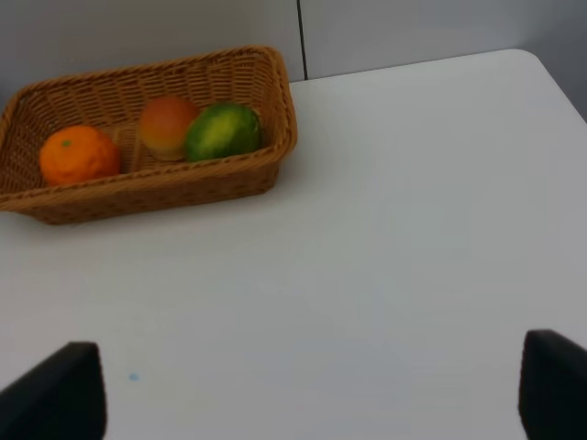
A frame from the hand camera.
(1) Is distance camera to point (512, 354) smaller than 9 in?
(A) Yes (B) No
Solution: (B) No
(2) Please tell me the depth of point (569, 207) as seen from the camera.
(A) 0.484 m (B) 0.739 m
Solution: (A) 0.484 m
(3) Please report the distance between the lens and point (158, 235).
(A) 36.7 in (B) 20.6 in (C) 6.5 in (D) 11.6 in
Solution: (B) 20.6 in
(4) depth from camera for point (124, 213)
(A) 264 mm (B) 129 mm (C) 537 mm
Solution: (C) 537 mm
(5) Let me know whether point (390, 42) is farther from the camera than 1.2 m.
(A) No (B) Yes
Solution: (A) No
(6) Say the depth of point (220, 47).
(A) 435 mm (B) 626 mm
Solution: (B) 626 mm
